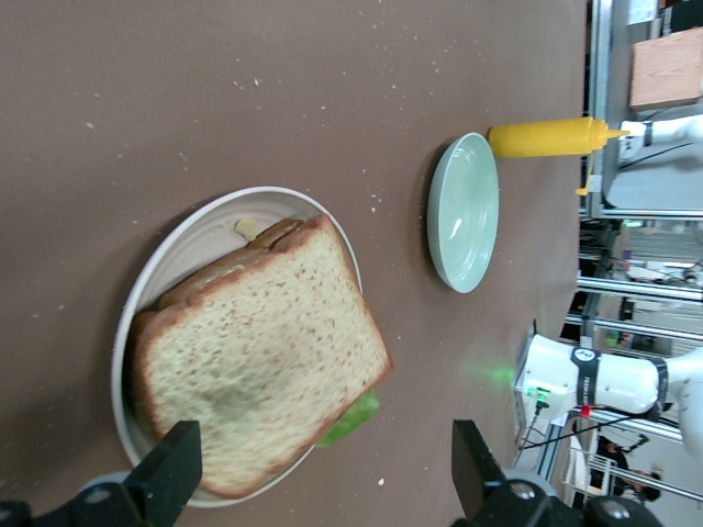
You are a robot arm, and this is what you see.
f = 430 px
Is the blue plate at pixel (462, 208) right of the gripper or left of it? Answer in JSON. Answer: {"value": "right"}
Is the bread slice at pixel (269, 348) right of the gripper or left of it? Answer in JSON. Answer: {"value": "left"}
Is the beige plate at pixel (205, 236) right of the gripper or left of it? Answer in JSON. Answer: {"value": "left"}
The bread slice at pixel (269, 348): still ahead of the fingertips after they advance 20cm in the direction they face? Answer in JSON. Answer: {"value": false}
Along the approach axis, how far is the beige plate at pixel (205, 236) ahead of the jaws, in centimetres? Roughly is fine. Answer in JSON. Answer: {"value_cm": 9}
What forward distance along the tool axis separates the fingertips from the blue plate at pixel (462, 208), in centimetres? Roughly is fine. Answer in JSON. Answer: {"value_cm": 40}
